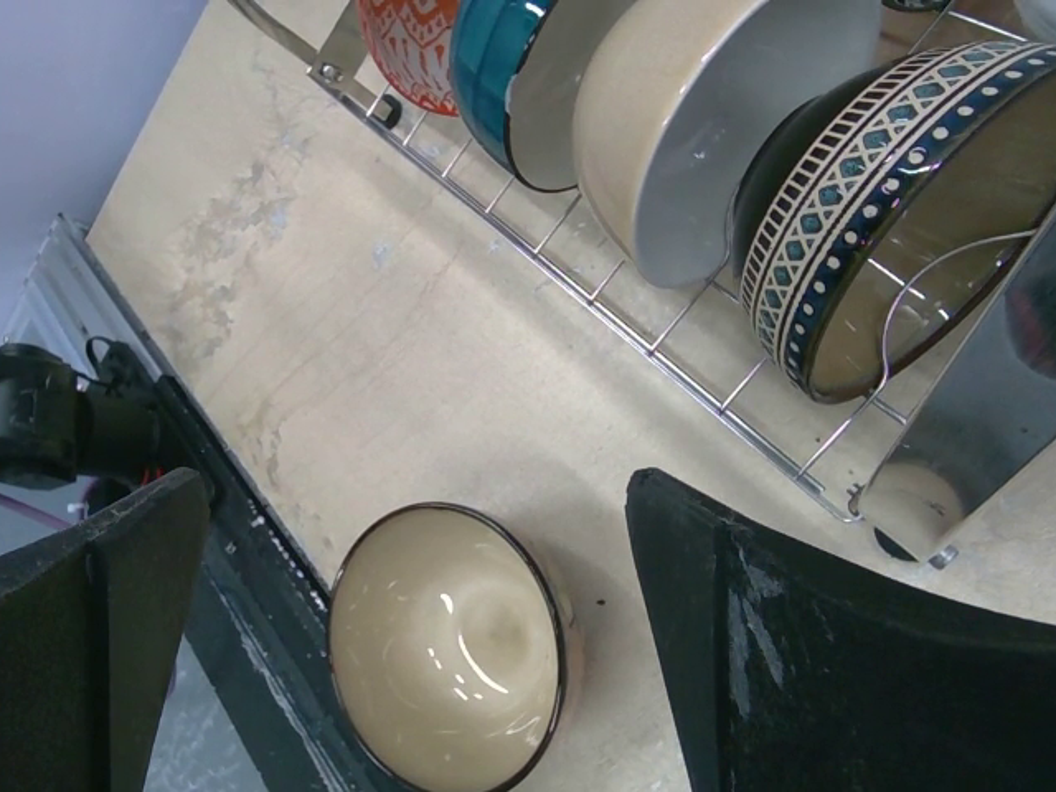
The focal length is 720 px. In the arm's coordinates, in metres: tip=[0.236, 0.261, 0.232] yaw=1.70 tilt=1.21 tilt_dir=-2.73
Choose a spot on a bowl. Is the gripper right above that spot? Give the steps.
Bowl: pixel (933, 172)
Where the gripper would land: (713, 527)
Error right in the picture ≈ 0.096 m
Error up in the picture ≈ 0.074 m
Picture right, in the arm's axes = (cos(yaw), sin(yaw)) = (cos(1.70), sin(1.70)) = (-0.129, 0.992)
Picture up, in the arm's axes = (-sin(yaw), cos(yaw)) = (-0.992, -0.129)
Move = error right × picture right + error up × picture up = 0.096 × (-0.129, 0.992) + 0.074 × (-0.992, -0.129) = (-0.086, 0.086) m
New position = tip + move = (0.236, 0.261) + (-0.086, 0.086) = (0.150, 0.347) m
Length of the move = √((-0.086)² + 0.086²) = 0.122 m
Lined up (within 0.02 m)? 0.122 ≥ 0.02, so no
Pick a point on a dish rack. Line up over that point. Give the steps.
Dish rack: pixel (710, 372)
Where the gripper would land: (713, 527)
Error right in the picture ≈ 0.005 m
Error up in the picture ≈ 0.071 m
Picture right, in the arm's axes = (cos(yaw), sin(yaw)) = (cos(1.70), sin(1.70)) = (-0.129, 0.992)
Picture up, in the arm's axes = (-sin(yaw), cos(yaw)) = (-0.992, -0.129)
Move = error right × picture right + error up × picture up = 0.005 × (-0.129, 0.992) + 0.071 × (-0.992, -0.129) = (-0.071, -0.004) m
New position = tip + move = (0.236, 0.261) + (-0.071, -0.004) = (0.165, 0.257) m
Length of the move = √((-0.071)² + (-0.004)²) = 0.071 m
Already lined up (within 0.02 m)? 0.071 ≥ 0.02, so no
